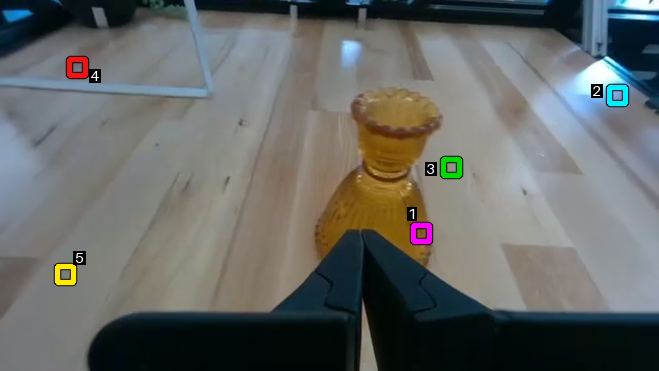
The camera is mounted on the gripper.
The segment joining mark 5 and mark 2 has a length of 53 cm.
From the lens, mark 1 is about 18 cm away.
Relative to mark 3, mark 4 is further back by 11 cm.
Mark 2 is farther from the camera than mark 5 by 19 cm.
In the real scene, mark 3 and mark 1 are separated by 10 cm, point to point.
